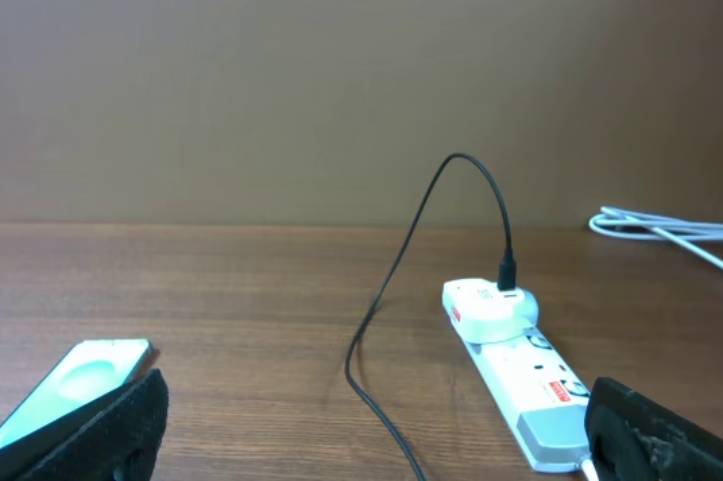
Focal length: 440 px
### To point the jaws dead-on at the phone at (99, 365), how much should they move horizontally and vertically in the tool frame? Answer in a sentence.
It's 234 millimeters to the left and 177 millimeters down in the gripper's frame.

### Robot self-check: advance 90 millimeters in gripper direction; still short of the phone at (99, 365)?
yep

